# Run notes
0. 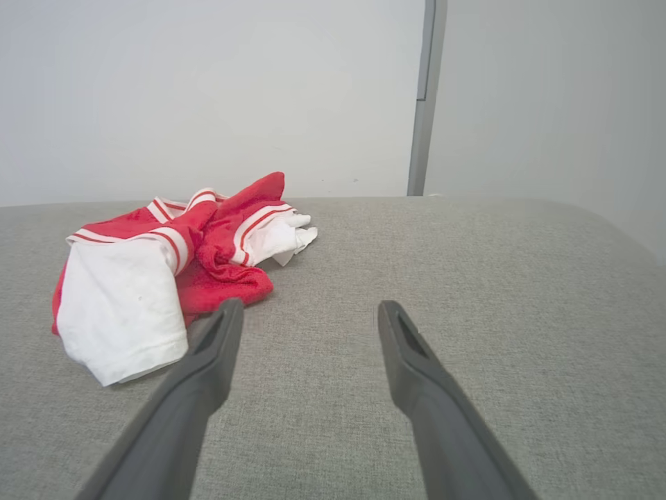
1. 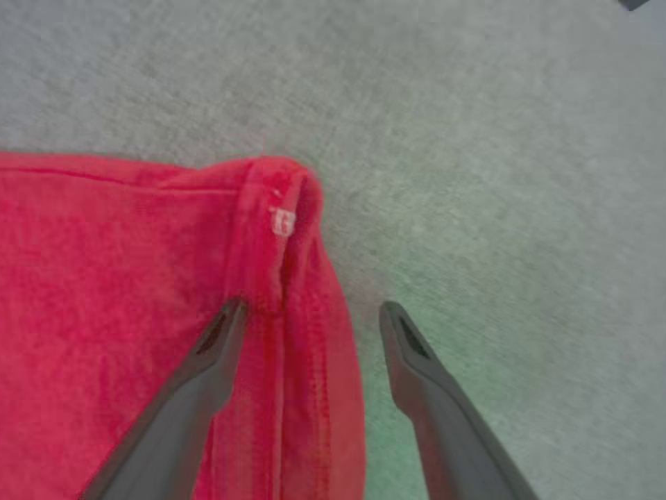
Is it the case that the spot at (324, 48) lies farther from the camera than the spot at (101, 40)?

Yep.

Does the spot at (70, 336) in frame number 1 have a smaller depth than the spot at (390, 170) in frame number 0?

Yep.

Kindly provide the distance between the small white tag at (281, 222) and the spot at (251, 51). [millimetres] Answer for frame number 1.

57 mm.

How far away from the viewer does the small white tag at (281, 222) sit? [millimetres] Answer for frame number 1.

104 mm.

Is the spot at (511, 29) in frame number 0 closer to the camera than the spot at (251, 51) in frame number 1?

Nope.

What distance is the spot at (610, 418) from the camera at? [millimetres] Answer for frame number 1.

170 mm.

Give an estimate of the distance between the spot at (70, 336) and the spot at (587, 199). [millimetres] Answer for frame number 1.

209 mm.

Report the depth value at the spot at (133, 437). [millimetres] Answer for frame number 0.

59 mm.

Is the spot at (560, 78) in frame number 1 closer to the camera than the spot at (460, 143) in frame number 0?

Yep.

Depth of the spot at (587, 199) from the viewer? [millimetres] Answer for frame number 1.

160 mm.

